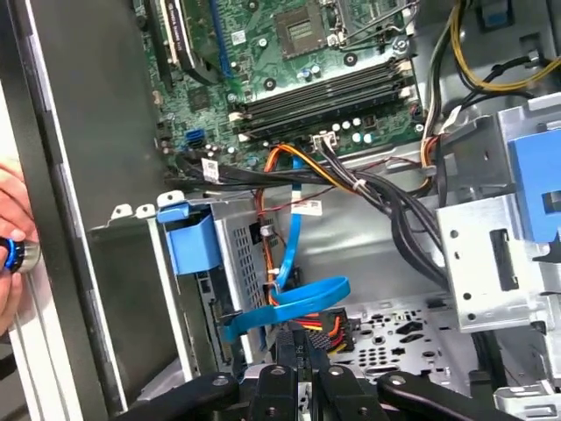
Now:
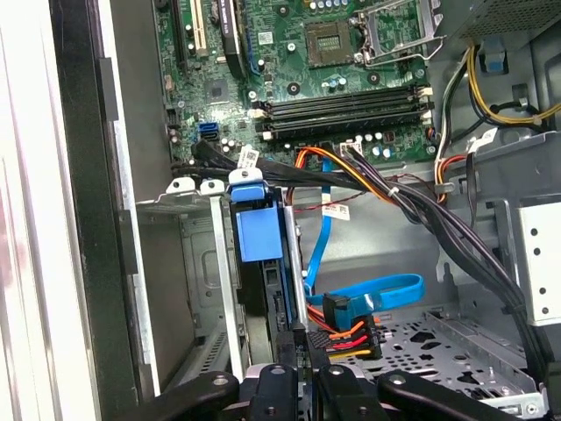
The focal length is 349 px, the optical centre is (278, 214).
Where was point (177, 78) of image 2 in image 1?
[164, 92]
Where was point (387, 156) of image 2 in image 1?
[368, 142]
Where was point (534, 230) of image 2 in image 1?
[454, 232]
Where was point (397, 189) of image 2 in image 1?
[363, 181]
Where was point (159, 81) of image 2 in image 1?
[147, 98]
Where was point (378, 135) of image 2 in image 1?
[356, 121]
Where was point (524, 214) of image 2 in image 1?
[442, 216]
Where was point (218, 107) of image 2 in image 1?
[203, 113]
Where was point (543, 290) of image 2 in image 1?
[467, 296]
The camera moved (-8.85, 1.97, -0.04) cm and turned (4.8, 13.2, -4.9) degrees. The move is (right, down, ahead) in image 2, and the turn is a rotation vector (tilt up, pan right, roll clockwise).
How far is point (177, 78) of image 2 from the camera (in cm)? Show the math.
Match in image 1: (164, 92)
Lens distortion: small
Corrected for the turn = (164, 92) rotated by (-4.8, -13.2, 4.9) degrees = (82, 100)
Parallax in x = 82 - 177 = -95 px
Pixels from centre = 82 - 278 = -196 px
Depth = (focal length · move right - pixels from centre · move ahead) / parallax = (349 · (-8.85) - (-196) · (-0.04)) / (-95) = (-3088.65 - 7.84) / (-95) = -3096.49 / (-95) = 32.6 cm
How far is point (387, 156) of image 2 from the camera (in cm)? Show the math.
Match in image 1: (368, 142)
Lens distortion: small
Corrected for the turn = (368, 142) rotated by (-4.8, -13.2, 4.9) degrees = (289, 178)
Parallax in x = 289 - 387 = -98 px
Pixels from centre = 289 - 278 = 11 px
Depth = (focal length · move right - pixels from centre · move ahead) / parallax = (349 · (-8.85) - 11 · (-0.04)) / (-98) = (-3088.65 - (-0.44)) / (-98) = -3088.21 / (-98) = 31.5 cm
